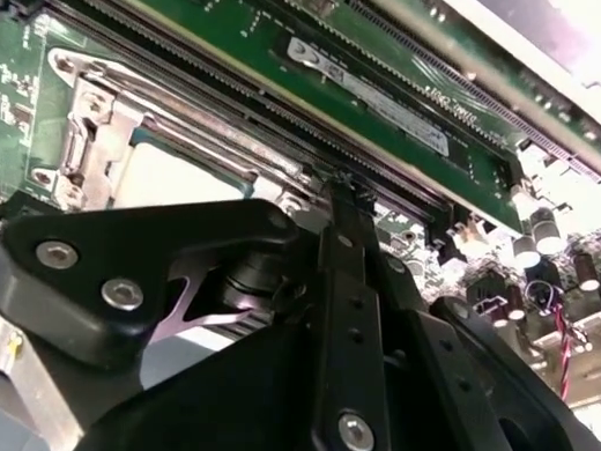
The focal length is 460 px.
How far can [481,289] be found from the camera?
0.176m

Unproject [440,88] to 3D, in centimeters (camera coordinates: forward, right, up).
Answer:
(12.4, 3.8, 3.7)

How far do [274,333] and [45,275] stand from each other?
3.8 centimetres

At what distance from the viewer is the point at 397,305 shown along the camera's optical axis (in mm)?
102

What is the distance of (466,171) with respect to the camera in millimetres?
117

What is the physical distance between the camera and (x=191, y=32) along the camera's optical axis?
9.0 cm

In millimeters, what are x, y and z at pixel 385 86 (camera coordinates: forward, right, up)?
(119, 22, 36)

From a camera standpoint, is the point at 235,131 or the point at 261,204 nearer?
the point at 261,204

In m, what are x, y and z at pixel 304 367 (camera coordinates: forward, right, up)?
(0.076, 0.001, -0.024)

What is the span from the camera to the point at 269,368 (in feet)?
0.245

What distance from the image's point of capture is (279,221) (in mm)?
115

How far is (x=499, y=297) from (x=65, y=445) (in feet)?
0.491

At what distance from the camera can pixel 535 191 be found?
5.69 inches

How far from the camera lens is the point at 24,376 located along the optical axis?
0.072 meters

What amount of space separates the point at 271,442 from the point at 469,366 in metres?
0.043

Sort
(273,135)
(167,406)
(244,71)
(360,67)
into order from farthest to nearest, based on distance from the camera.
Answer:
(273,135)
(360,67)
(244,71)
(167,406)

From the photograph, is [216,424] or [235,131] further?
[235,131]

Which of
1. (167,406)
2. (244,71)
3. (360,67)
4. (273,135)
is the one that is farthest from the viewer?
(273,135)

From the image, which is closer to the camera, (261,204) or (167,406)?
(167,406)

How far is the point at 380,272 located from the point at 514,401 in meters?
0.041

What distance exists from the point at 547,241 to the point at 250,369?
11.8cm

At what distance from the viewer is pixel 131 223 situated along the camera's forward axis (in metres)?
0.089

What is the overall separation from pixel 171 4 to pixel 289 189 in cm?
7.4
